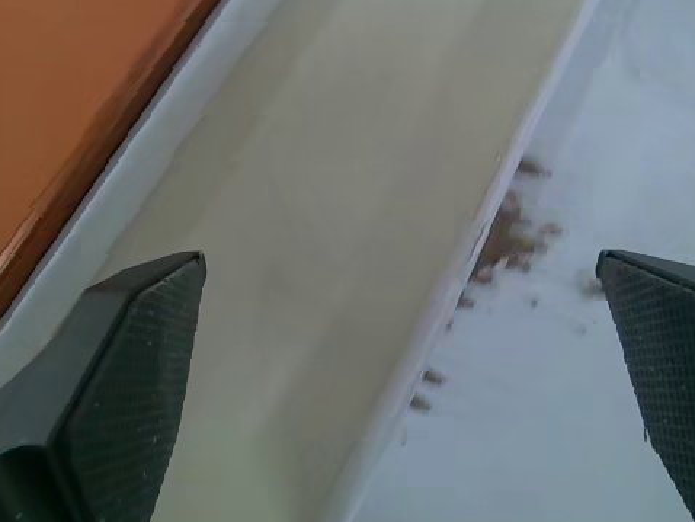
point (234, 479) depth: 0.127 m
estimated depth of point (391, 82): 0.144 m
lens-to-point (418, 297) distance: 0.136 m
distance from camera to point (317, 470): 0.128 m
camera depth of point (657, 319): 0.084 m
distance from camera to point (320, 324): 0.134 m
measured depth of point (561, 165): 0.143 m
